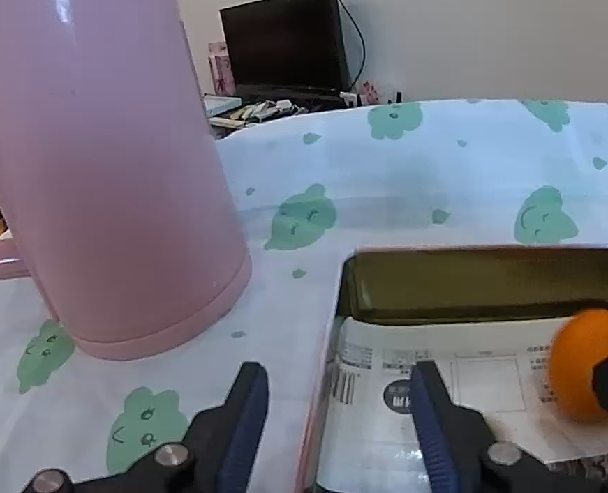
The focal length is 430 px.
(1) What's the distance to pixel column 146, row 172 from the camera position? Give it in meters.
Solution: around 0.192 m
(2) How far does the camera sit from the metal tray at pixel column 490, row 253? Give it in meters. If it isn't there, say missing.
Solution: around 0.179 m
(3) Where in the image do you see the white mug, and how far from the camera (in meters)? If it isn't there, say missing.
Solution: missing
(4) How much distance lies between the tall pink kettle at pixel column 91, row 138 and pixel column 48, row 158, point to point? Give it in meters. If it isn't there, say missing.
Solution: around 0.024 m
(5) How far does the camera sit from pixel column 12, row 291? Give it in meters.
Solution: around 0.272 m
